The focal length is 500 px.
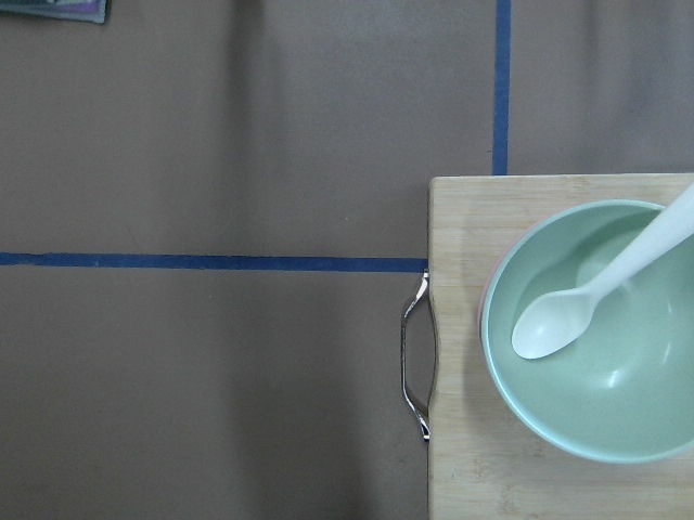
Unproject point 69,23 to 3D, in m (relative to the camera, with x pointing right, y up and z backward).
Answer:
(-0.205, 0.173, -0.367)

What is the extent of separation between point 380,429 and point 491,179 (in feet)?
0.622

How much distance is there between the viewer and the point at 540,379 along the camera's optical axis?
30.4 centimetres

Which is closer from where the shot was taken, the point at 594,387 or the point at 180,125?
the point at 594,387

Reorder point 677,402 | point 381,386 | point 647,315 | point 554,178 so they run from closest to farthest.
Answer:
point 677,402 → point 647,315 → point 554,178 → point 381,386

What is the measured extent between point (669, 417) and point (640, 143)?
0.593 ft

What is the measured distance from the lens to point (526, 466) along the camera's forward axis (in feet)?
1.097

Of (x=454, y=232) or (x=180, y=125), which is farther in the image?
(x=180, y=125)

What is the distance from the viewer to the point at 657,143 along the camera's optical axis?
13.38 inches

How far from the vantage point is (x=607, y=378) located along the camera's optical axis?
30.6 cm

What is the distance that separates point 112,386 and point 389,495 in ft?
0.709

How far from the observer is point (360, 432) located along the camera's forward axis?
1.167 feet

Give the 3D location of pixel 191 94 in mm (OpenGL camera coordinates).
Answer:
(-113, 118, -362)

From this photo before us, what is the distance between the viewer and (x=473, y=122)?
0.349m

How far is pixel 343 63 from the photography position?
354 millimetres

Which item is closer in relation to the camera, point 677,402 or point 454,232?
point 677,402

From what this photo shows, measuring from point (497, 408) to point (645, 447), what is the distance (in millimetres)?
92

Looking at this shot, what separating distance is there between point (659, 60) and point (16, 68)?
1.507 feet

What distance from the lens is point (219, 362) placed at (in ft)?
1.189

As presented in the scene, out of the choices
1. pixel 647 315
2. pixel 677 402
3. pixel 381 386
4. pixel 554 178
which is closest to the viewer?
pixel 677 402

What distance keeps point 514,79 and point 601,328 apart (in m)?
0.176

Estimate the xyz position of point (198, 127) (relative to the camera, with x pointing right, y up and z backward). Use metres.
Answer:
(-0.108, 0.095, -0.362)

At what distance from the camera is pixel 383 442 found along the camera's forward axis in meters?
0.354
